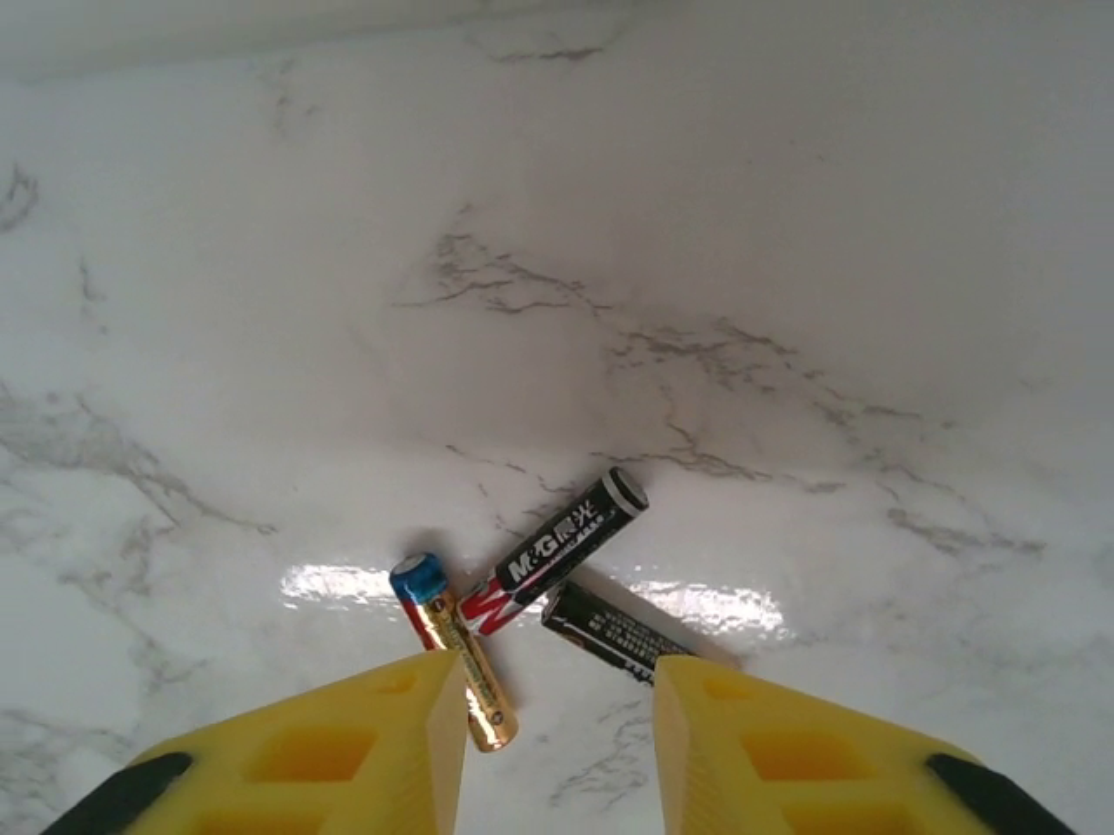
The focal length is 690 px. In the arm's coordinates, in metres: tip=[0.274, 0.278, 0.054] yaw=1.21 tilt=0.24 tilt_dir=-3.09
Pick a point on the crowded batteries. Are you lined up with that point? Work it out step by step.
Crowded batteries: pixel (554, 559)
Where the gripper would land: (580, 574)
Gap right in the image ≈ -0.005 m
Gap up in the image ≈ 0.004 m
Image right, in the arm's axes = (cos(yaw), sin(yaw)) = (cos(1.21), sin(1.21)) = (0.353, 0.936)
Image up, in the arm's axes = (-sin(yaw), cos(yaw)) = (-0.936, 0.353)
Move = gap right × image right + gap up × image up = -0.005 × (0.353, 0.936) + 0.004 × (-0.936, 0.353) = (-0.006, -0.003) m
Goal = tip + move = (0.274, 0.278) + (-0.006, -0.003) = (0.268, 0.275) m
Length of the move = √((-0.006)² + (-0.003)²) = 0.007 m
Lined up (within 0.02 m)? 0.007 < 0.02, so yes
